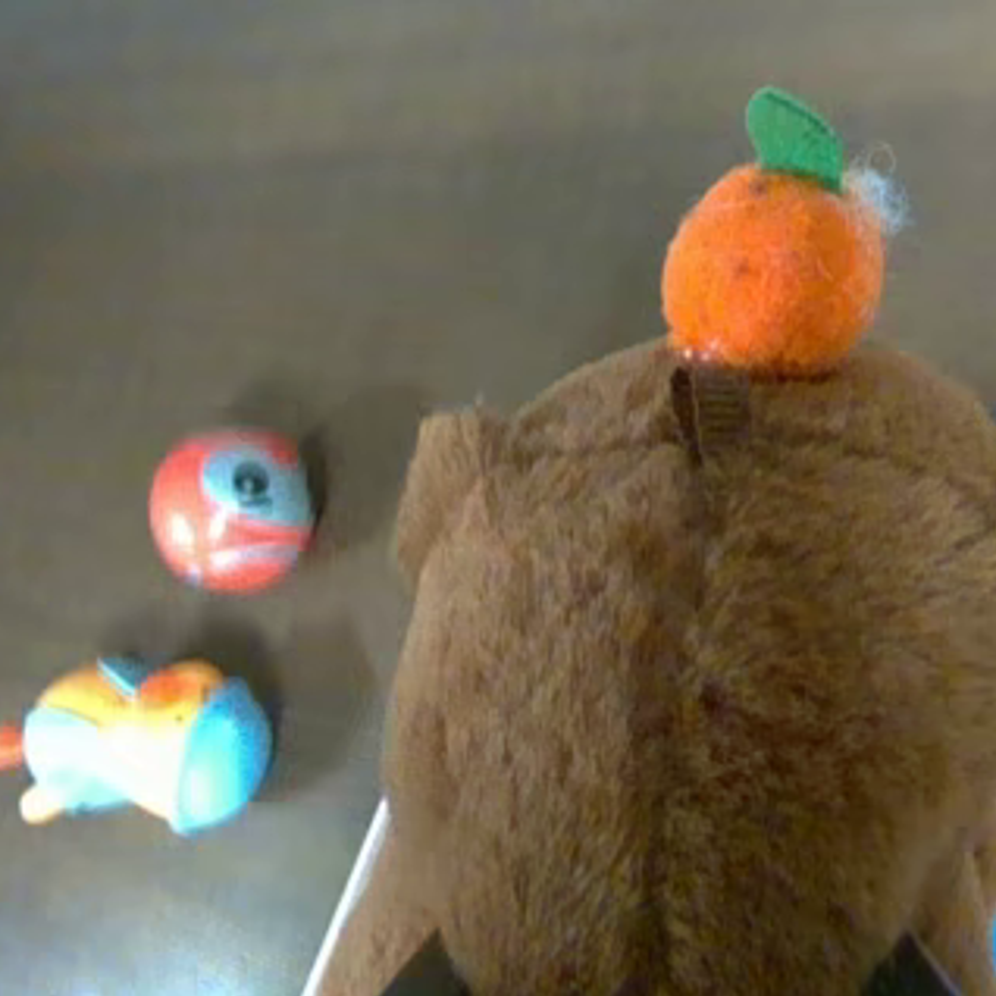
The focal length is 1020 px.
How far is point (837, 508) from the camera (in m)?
0.085
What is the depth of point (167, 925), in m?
0.398
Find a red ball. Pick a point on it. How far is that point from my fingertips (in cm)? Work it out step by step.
Where the fingertips would meet: at (637, 933), depth ≈ 9.5 cm
Red ball: at (227, 502), depth ≈ 36.7 cm
Forward = object depth - fingertip depth = 36.7 - 9.5 = 27.2 cm
Right of the fingertips ≈ -14.9 cm
Down from the fingertips ≈ -5.6 cm
Distance = √(forward² + right² + down²) = √(27.2² + (-14.9)² + (-5.6)²) = 31.5 cm
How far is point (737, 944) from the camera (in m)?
0.073
